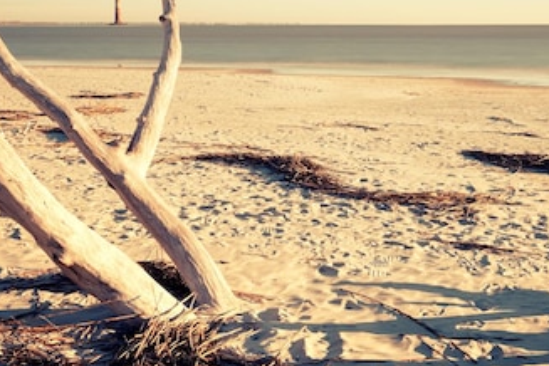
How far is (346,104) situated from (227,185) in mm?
11022

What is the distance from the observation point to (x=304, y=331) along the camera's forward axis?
399cm

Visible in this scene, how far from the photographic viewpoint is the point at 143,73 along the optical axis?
29317 mm

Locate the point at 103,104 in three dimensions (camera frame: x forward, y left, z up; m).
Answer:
(17.35, 4.97, 2.30)

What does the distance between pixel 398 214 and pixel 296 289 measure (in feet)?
8.16

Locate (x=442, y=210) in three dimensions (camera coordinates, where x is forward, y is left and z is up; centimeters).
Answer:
(691, -208, -34)

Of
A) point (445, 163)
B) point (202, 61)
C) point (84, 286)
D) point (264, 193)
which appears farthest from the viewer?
point (202, 61)

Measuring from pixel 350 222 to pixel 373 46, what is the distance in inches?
2644

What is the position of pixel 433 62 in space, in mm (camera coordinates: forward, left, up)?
(42883, -12308, 9248)

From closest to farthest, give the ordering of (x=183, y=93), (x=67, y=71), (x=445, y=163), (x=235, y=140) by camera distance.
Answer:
(x=445, y=163) → (x=235, y=140) → (x=183, y=93) → (x=67, y=71)

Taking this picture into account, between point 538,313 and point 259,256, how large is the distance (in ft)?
8.43

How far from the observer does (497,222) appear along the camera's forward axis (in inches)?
256

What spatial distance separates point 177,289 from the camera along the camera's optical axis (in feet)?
15.6

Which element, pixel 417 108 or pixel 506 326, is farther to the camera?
pixel 417 108

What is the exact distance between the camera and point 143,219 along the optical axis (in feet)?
14.0

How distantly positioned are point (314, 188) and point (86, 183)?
3175mm

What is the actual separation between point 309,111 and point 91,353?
13.7 meters

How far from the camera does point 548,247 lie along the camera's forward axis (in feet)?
18.9

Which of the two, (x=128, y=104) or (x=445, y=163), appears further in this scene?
(x=128, y=104)

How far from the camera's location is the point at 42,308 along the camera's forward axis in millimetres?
4304

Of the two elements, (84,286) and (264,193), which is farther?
(264,193)

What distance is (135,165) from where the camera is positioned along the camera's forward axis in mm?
4336

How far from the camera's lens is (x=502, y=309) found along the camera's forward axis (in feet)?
14.3
